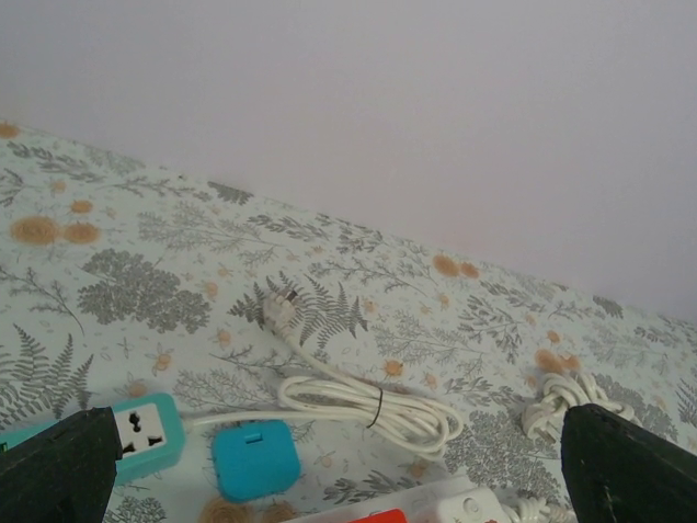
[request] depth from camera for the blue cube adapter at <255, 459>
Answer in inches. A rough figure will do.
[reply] 15 inches from the camera.
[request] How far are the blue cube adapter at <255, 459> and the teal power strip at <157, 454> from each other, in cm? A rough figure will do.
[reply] roughly 8 centimetres
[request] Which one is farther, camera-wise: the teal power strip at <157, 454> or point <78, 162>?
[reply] Looks like point <78, 162>.
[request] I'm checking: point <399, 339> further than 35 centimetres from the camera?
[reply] yes
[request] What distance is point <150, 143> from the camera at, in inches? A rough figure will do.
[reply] I'd say 22 inches.
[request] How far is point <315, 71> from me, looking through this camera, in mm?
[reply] Around 498 millimetres.
